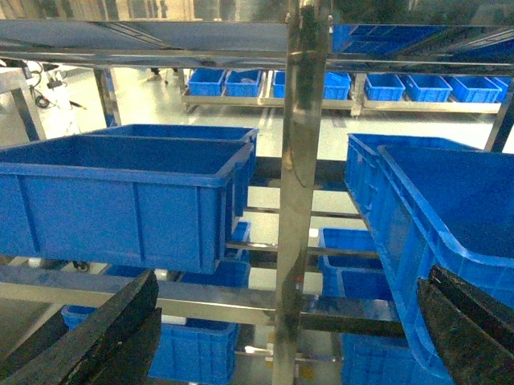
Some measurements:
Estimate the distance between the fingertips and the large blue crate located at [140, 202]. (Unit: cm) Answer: 44.9 cm
